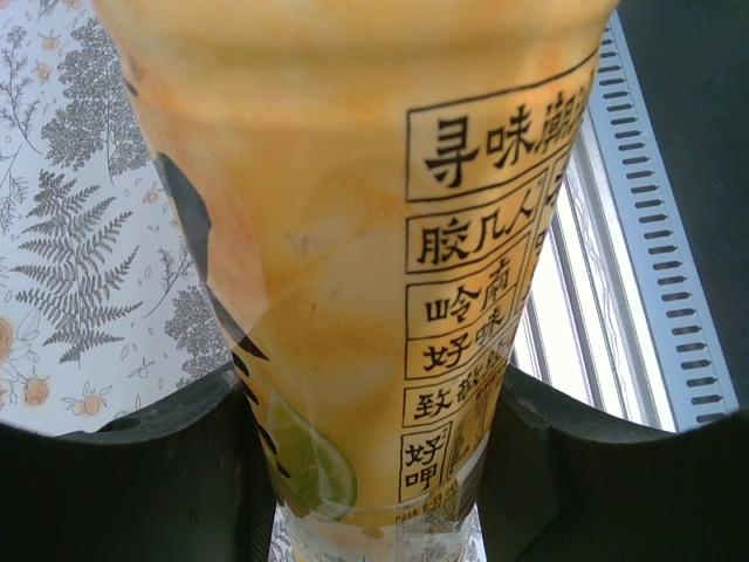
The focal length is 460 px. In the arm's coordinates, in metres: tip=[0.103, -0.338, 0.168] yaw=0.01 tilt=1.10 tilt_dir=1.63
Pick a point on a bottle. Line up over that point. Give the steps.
Bottle: at (359, 157)
Going straight down, the gripper lands at: (373, 339)
Gap right in the picture ≈ 0.010 m, ignoring height (the point only appears left of the landing spot because of the viewpoint)
Gap up in the picture ≈ 0.006 m
Picture right, in the arm's axes = (cos(yaw), sin(yaw)) = (cos(0.01), sin(0.01)) = (1.000, 0.010)
Picture up, in the arm's axes = (-sin(yaw), cos(yaw)) = (-0.010, 1.000)
Move = gap right × picture right + gap up × picture up = 0.010 × (1.000, 0.010) + 0.006 × (-0.010, 1.000) = (0.010, 0.006) m
Target = tip + move = (0.103, -0.338) + (0.010, 0.006) = (0.113, -0.332) m
Distance to move = √(0.010² + 0.006²) = 0.012 m
Lined up before moving (within 0.02 m)? 0.012 < 0.02, so yes
